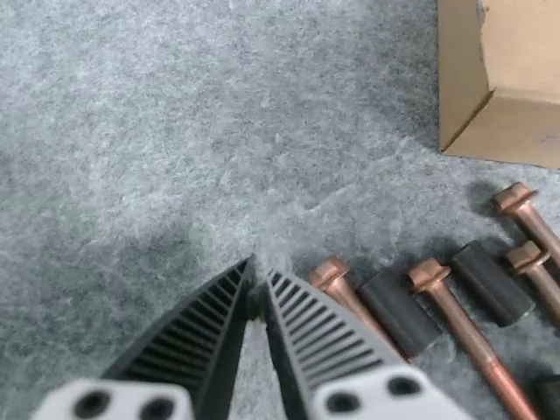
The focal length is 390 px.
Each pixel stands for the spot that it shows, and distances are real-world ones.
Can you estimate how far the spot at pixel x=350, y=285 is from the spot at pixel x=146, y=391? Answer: 4.4 inches or so.
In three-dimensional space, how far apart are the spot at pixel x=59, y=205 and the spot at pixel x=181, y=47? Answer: It comes to 4.0 inches.
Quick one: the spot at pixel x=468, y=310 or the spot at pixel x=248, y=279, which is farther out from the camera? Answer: The spot at pixel x=468, y=310, I'd say.
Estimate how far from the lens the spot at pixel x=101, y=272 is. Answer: Roughly 6.7 inches from the viewpoint.
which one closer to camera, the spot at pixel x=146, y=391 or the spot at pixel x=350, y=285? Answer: That would be the spot at pixel x=146, y=391.
